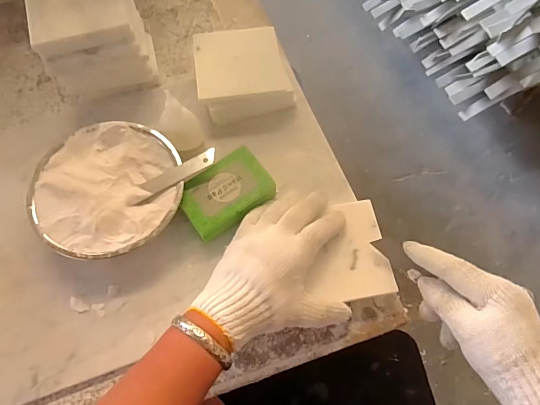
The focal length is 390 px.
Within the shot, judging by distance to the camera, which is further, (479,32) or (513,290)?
(479,32)

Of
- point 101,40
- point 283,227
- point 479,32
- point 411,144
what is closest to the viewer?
point 283,227

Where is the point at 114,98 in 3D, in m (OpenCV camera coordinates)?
(-0.195, -0.130, 0.495)

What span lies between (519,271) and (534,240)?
0.119 metres

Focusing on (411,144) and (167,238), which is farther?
(411,144)

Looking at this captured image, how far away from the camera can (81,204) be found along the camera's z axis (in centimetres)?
38.4

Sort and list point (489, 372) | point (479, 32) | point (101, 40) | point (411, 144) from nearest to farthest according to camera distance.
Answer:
point (489, 372) → point (101, 40) → point (479, 32) → point (411, 144)

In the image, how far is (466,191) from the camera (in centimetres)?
134.9

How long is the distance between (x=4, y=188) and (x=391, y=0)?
4.794 feet

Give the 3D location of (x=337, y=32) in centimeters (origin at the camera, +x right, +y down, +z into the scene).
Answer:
(27.6, -69.2, 160.7)

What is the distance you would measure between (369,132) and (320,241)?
1227mm

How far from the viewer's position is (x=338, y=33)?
160.7 cm

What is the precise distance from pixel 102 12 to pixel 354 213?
340mm

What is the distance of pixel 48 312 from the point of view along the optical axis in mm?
384

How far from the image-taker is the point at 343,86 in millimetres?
1598

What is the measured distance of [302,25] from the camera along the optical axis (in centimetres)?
161.1

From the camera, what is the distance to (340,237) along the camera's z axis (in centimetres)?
40.6

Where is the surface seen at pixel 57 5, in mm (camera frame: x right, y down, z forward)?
(-229, -213, 426)

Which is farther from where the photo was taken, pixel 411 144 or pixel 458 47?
pixel 411 144

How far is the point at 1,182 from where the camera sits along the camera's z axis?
17.67 inches

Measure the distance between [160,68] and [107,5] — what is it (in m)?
0.107

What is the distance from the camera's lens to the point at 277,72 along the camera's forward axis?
46.3cm

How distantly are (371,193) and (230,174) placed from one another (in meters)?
1.025
